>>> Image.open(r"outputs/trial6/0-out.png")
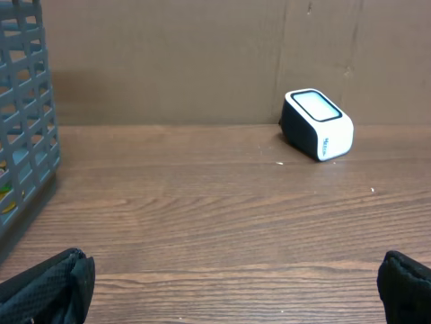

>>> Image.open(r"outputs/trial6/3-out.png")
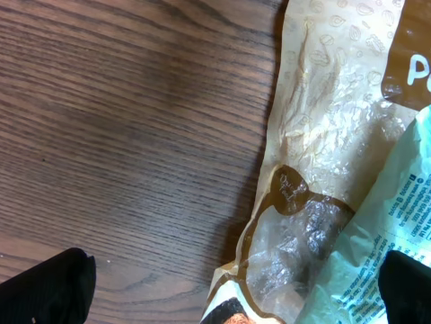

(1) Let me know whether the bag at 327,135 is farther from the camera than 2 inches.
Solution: yes
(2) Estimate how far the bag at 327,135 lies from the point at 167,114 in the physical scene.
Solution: roughly 3.1 inches
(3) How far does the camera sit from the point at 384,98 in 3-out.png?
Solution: I'd estimate 4.3 inches.
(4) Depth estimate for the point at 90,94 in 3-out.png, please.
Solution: Around 5.9 inches.
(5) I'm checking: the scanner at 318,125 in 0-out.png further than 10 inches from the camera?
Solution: yes
